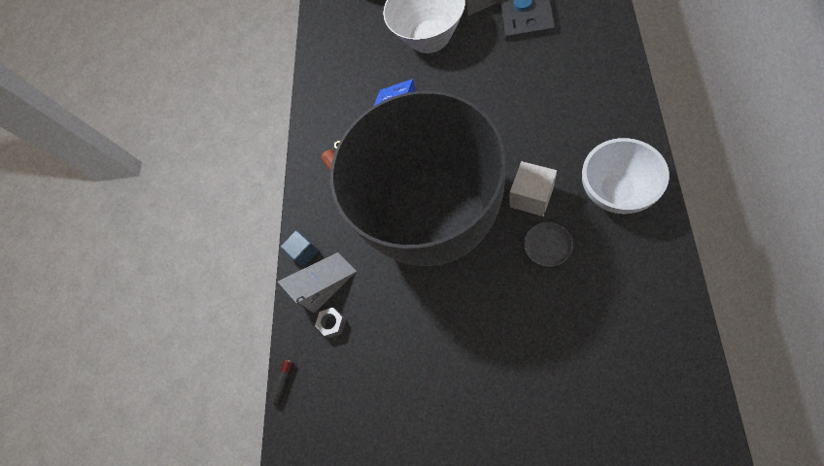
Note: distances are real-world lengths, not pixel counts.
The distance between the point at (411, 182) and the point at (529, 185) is 168 mm.
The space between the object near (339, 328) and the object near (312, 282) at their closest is 11 mm.
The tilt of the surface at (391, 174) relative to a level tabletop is 70°.
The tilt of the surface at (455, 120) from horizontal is 85°.
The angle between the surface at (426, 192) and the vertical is 90°.
